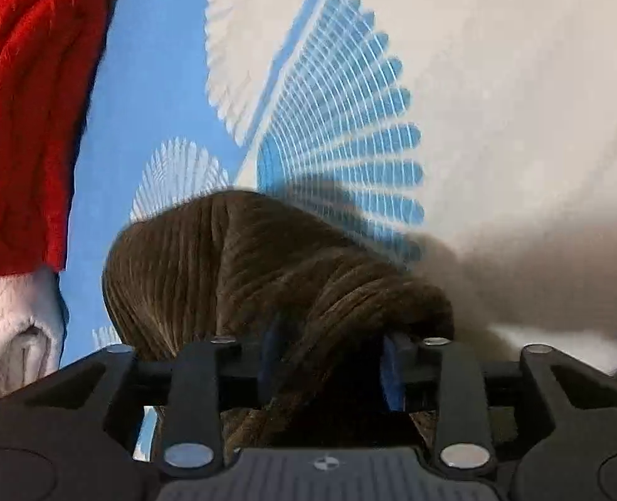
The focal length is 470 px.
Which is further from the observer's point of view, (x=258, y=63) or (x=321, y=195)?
(x=258, y=63)

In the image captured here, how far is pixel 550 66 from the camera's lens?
0.157 meters

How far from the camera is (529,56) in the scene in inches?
6.44

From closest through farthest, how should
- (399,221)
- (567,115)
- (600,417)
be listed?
(600,417) < (567,115) < (399,221)

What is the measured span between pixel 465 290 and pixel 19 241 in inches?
32.58

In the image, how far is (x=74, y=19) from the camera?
0.555m

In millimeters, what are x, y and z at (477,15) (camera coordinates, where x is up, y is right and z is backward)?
(103, 74, -179)

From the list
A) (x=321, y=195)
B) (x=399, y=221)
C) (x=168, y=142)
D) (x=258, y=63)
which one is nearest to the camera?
(x=399, y=221)

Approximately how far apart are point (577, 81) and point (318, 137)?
5.95 inches

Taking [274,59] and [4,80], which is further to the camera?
[4,80]

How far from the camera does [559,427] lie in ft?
0.201

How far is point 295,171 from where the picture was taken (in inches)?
11.20

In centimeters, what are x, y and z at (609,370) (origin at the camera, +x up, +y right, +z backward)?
(-4.8, 11.3, -14.8)

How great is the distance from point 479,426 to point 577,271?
12.1 cm

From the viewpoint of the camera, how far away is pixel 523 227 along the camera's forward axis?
175mm

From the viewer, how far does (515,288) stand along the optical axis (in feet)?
0.590

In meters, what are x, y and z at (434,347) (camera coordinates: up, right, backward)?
(-0.021, 0.027, -0.098)

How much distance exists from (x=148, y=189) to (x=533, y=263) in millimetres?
403

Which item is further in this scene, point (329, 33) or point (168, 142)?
point (168, 142)

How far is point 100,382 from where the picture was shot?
0.079 meters

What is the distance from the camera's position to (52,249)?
82.0cm

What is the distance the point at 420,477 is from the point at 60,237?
2.943 ft

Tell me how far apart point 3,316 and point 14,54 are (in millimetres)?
544
